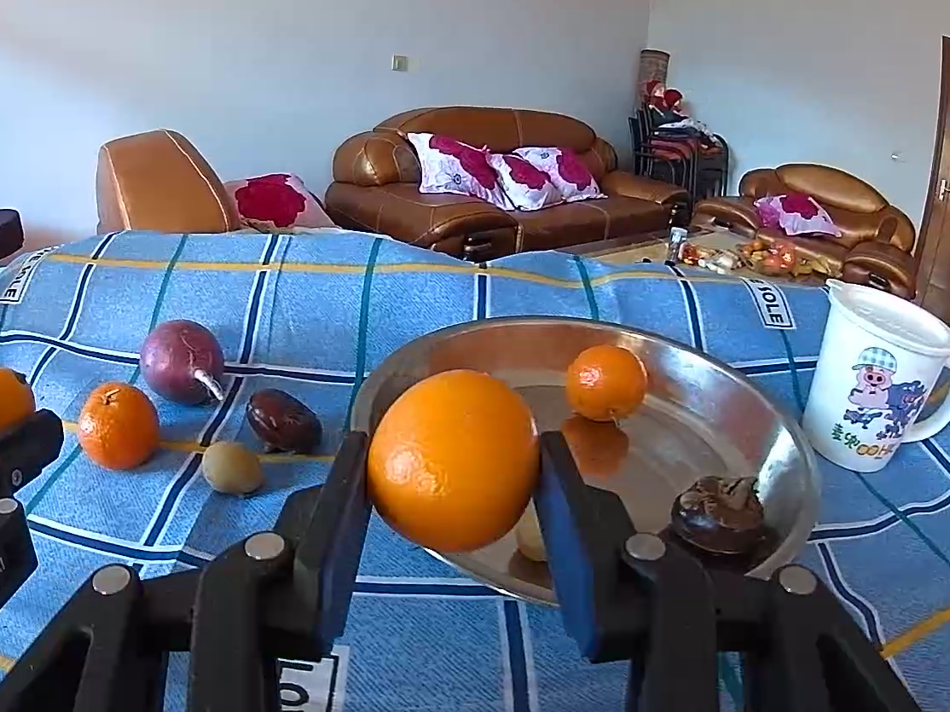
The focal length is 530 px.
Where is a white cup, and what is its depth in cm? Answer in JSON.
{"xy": [886, 349], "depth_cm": 21.7}
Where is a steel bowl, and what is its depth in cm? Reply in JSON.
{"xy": [701, 422], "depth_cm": 29.2}
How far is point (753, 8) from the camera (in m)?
3.18
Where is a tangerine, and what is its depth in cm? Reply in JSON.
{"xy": [454, 445], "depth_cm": 10.1}
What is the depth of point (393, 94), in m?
2.75
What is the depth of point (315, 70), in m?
2.43
